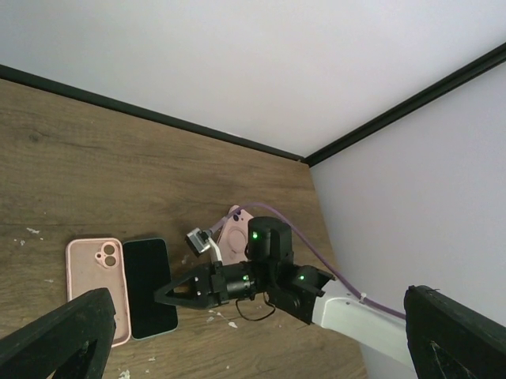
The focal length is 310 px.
Along where the gripper points, the separation between its tips and the soft pink silicone phone case @ (93, 258) is 295 mm.
Relative to the gripper, the soft pink silicone phone case @ (93, 258) is on the left.
